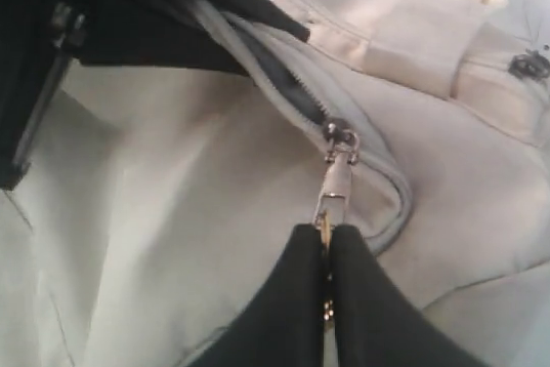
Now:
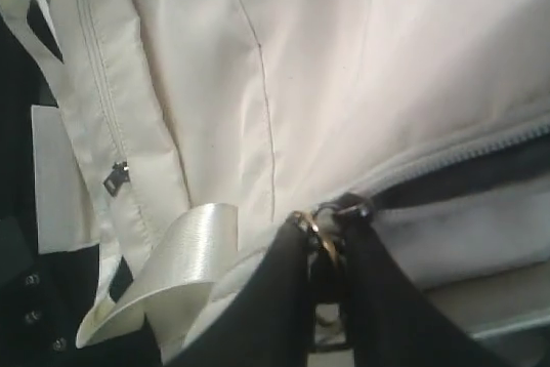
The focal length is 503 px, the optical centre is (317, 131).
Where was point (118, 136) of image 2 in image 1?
out of view
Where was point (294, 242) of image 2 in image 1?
on the gripper
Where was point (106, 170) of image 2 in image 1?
out of view
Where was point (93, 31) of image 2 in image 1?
out of view
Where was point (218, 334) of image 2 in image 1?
on the gripper
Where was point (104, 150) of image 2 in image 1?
out of view
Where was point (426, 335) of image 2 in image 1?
on the gripper
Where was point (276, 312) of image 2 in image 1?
on the gripper
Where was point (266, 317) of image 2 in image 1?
on the gripper
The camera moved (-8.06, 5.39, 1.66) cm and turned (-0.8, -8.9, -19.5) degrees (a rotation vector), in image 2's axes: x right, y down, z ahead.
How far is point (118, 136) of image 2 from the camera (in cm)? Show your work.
In image 1: out of view, so can't triangulate
Estimated depth: about 31.1 cm
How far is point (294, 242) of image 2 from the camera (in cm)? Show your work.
In image 1: it moves with the camera, so can't triangulate
Estimated depth: about 10.7 cm
